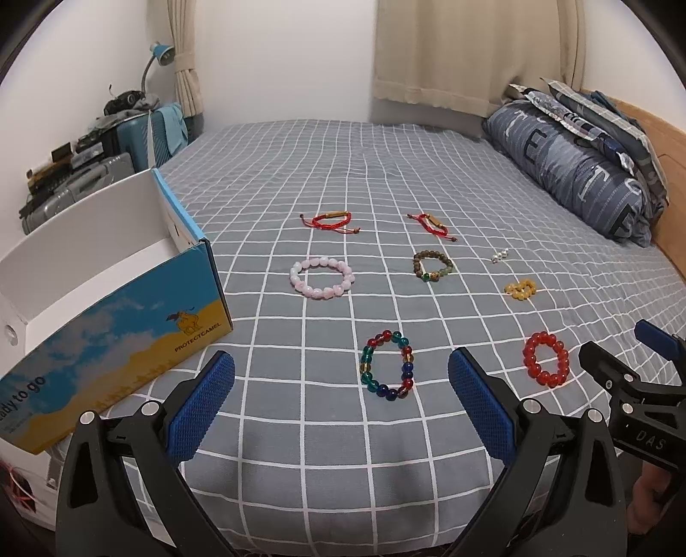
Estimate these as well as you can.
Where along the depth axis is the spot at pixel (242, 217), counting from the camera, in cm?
44.4
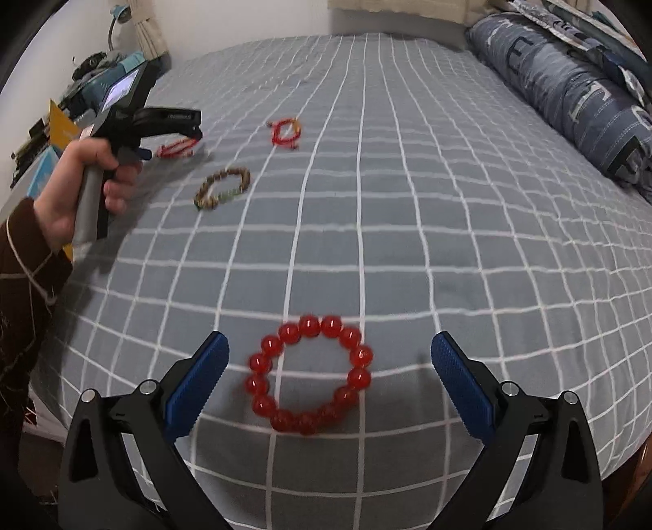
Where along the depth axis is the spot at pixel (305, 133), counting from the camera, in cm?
29.5
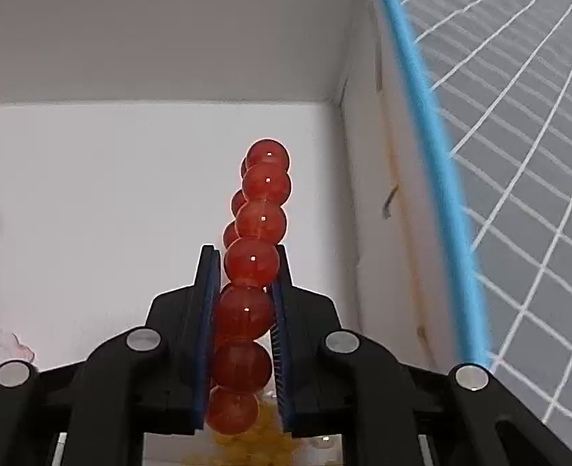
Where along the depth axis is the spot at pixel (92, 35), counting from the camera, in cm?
21.0
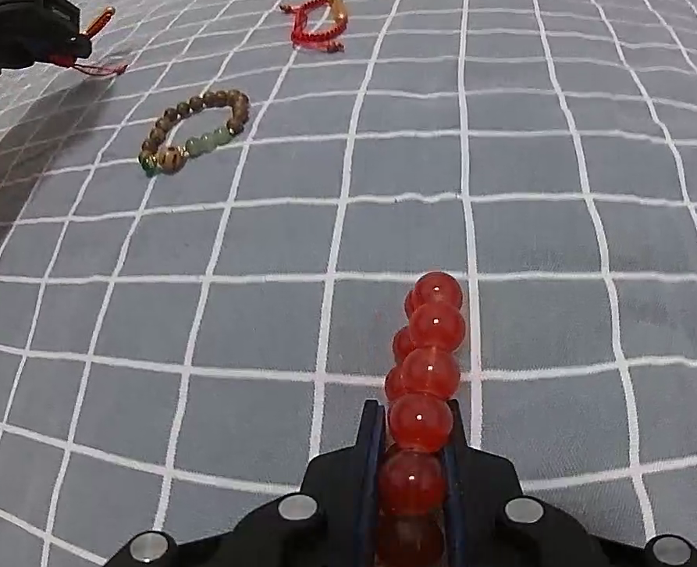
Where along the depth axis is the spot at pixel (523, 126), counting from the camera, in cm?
19.9
